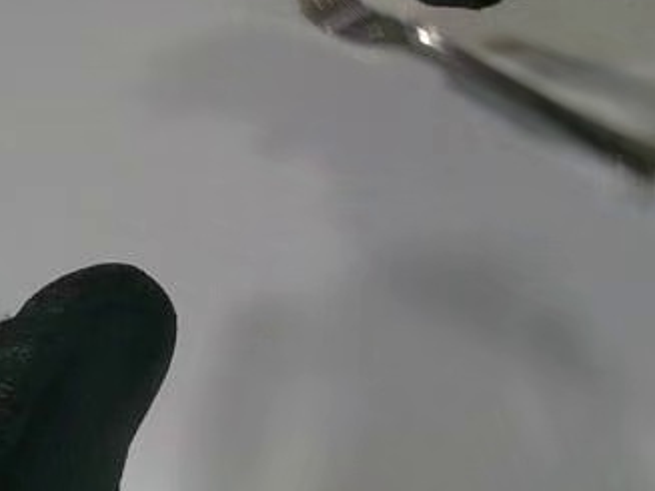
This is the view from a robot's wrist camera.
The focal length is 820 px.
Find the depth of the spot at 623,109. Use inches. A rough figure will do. Roughly 12 inches.
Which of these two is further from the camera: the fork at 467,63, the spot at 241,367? The fork at 467,63 is the farther one.
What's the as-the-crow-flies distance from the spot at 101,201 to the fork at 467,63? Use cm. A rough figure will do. Approximately 14 centimetres.
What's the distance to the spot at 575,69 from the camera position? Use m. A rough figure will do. It's about 0.31 metres away.
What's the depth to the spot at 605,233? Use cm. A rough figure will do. 26 centimetres from the camera.
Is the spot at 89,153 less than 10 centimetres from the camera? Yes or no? No
